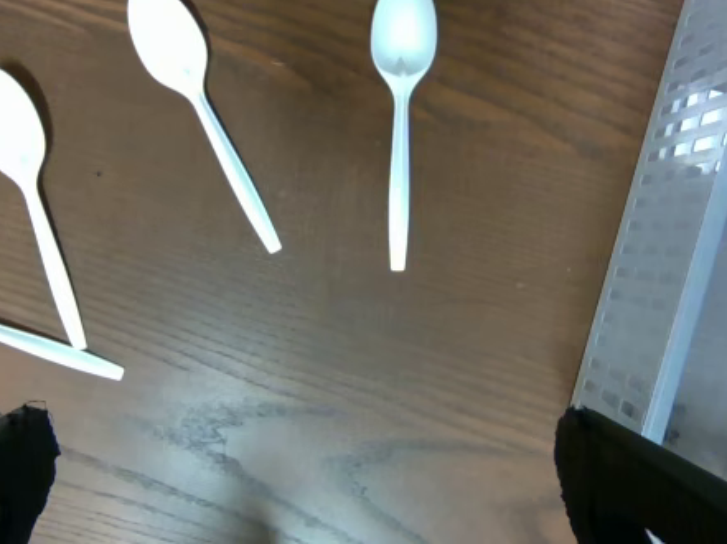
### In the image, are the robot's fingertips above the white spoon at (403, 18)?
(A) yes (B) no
B

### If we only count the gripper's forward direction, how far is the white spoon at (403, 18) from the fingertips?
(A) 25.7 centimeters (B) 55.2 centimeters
A

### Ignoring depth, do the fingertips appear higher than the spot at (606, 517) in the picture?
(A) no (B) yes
B

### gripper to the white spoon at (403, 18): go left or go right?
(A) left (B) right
B

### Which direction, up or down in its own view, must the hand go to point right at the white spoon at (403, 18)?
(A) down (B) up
B

